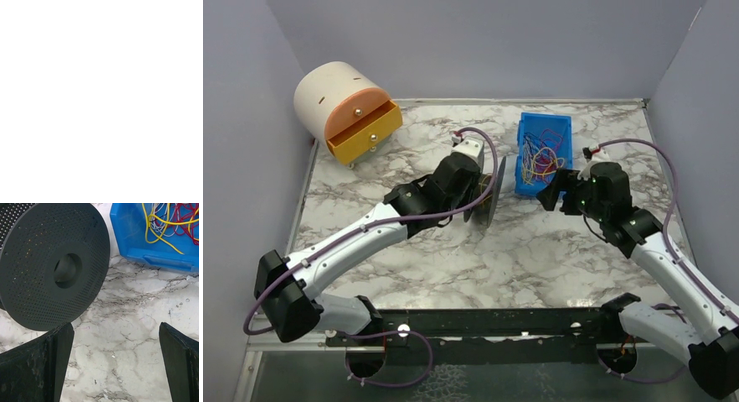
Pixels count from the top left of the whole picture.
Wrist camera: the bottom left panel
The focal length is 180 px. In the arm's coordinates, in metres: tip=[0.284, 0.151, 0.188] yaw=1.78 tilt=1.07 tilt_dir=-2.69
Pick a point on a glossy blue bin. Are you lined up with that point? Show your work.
Glossy blue bin: at (177, 259)
Spot straight below the gripper: (160, 327)
Gap right in the image: about 0.039 m
Gap up in the image: about 0.093 m
Image right, in the arm's axes = (cos(yaw), sin(yaw)) = (cos(1.78), sin(1.78)) = (-0.208, 0.978)
Image up, in the arm's axes = (-sin(yaw), cos(yaw)) = (-0.978, -0.208)
Move = gap right * image right + gap up * image up = 0.039 * (-0.208, 0.978) + 0.093 * (-0.978, -0.208) = (-0.099, 0.019) m
Goal = tip + move = (0.284, 0.151) + (-0.099, 0.019) = (0.185, 0.170) m
Distance to move = sqrt((-0.099)^2 + 0.019^2) = 0.101 m
Lined up (within 0.02 m)? 0.101 >= 0.02, so no
